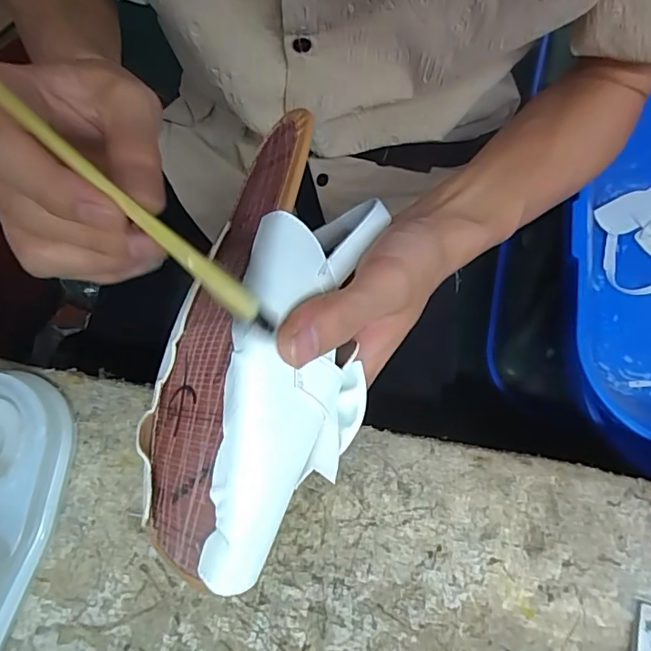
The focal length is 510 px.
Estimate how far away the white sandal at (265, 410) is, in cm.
24.4
